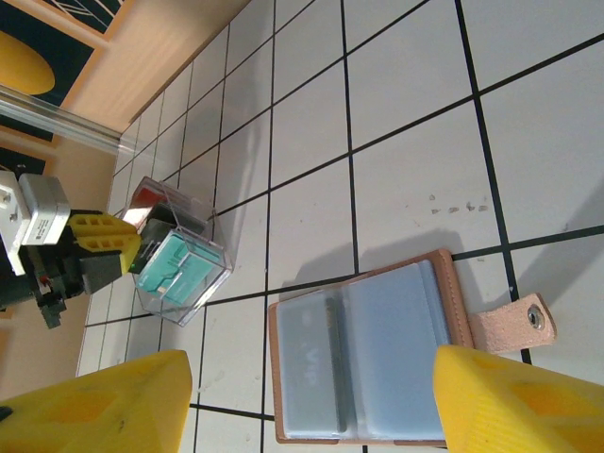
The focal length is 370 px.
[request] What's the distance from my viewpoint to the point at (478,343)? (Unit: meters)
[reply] Approx. 0.198 m
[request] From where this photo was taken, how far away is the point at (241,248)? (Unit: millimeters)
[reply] Approx. 376 mm
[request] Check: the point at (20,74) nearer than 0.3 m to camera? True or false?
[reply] False
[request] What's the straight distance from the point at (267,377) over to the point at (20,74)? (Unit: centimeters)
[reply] Approx. 74.5 cm
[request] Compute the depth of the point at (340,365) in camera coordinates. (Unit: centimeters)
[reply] Approx. 24.7 cm
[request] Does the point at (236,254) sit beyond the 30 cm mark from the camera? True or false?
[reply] True
